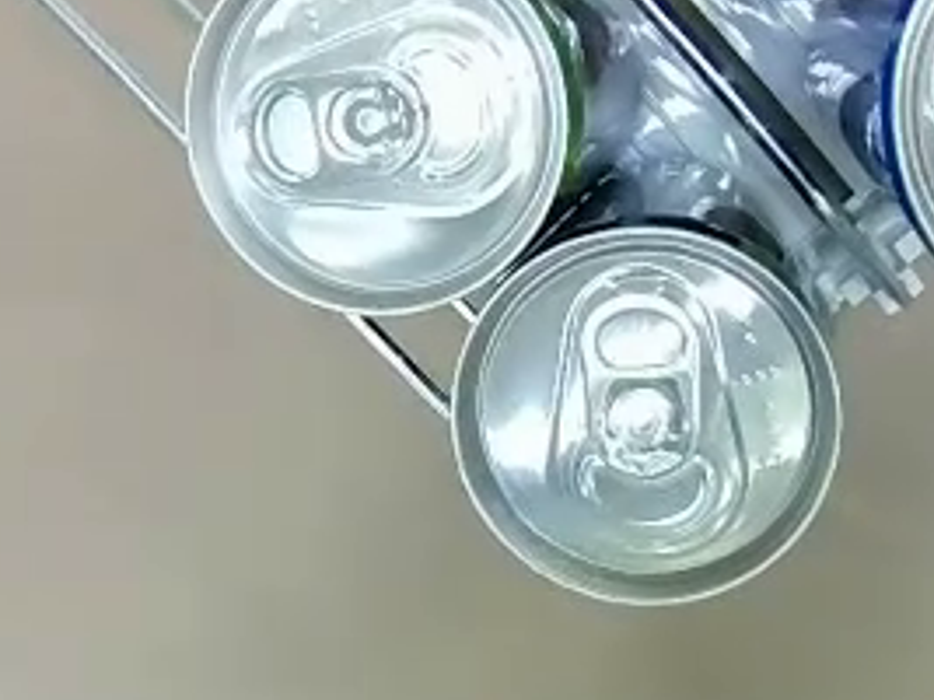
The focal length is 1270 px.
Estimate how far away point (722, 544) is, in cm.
16.6
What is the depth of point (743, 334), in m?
0.156
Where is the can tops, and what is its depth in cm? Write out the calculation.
Position in the image: (645, 411)
Opposite edges: (453, 414), (837, 414)
Size in the image = 837 − 453 = 384 px
Real size ≈ 5.1 cm
Distance = focal length × real size / size in the image = 1270 × 5.1 / 384 = 16.9 cm
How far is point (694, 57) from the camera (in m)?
0.251
